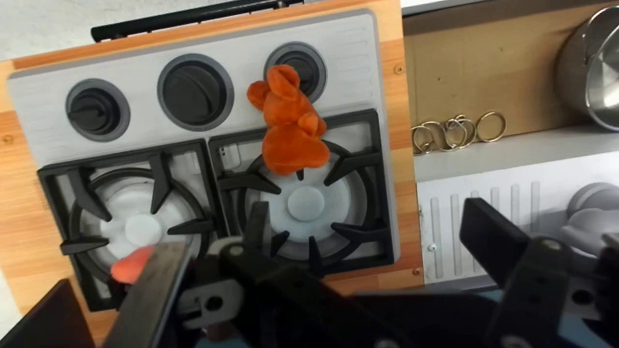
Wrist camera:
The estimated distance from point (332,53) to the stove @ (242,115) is 8.5 centimetres.
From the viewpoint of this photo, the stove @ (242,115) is 28.1 centimetres away.
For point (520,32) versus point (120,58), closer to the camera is point (120,58).
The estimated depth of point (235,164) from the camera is 29.1 centimetres.
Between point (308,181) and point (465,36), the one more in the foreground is point (308,181).
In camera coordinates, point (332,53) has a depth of 26.9 centimetres.
